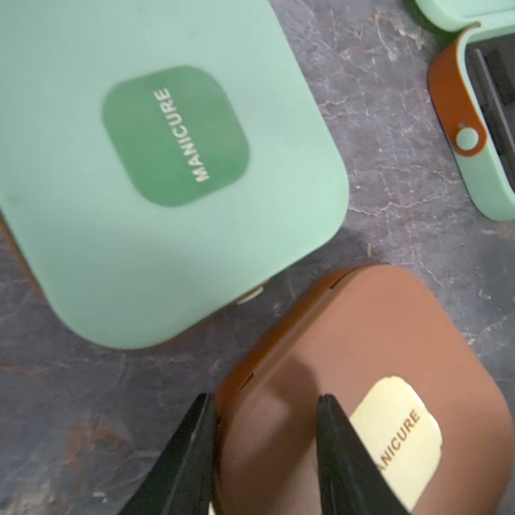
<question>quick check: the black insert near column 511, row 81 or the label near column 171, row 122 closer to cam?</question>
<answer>the label</answer>
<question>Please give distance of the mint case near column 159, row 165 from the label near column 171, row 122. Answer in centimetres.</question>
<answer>roughly 1.4 cm</answer>
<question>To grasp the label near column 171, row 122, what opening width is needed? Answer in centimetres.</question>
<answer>roughly 4.0 cm</answer>
